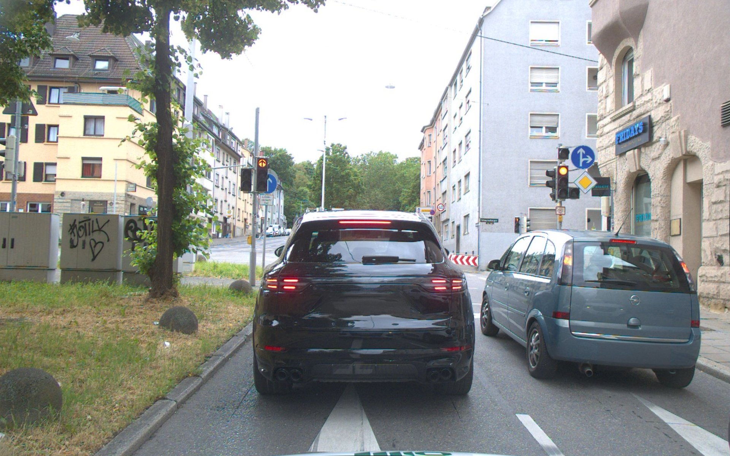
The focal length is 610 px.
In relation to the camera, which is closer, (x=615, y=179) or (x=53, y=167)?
(x=615, y=179)

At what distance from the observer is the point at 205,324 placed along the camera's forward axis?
8.52 metres

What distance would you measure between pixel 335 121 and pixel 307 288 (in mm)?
42865

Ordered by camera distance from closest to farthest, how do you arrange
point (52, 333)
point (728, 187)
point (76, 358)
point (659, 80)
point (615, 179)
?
point (76, 358), point (52, 333), point (728, 187), point (659, 80), point (615, 179)

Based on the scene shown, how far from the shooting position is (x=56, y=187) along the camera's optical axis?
1942 inches

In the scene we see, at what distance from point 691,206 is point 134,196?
4273 cm

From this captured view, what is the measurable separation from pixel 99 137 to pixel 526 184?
3156 centimetres

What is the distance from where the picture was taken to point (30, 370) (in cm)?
523

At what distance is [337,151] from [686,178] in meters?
50.2

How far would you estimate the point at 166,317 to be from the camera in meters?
7.70

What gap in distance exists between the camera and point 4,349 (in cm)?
570

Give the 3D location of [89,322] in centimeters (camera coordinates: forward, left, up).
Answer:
(777, 356, -119)

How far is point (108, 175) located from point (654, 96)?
41159mm

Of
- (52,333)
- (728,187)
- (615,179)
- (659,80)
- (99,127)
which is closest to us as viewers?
(52,333)

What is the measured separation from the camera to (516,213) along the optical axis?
3620 centimetres

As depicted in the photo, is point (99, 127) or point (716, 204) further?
point (99, 127)

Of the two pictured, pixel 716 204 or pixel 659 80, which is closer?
pixel 716 204

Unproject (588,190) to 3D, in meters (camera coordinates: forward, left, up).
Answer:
(15.48, -5.49, 0.82)

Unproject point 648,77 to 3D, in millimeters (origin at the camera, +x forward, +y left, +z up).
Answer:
(15125, -6828, 3457)

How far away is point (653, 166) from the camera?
48.4 feet

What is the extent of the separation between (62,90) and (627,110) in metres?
46.5

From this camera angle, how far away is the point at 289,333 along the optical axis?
4.92 m

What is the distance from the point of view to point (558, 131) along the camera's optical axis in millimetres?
36557
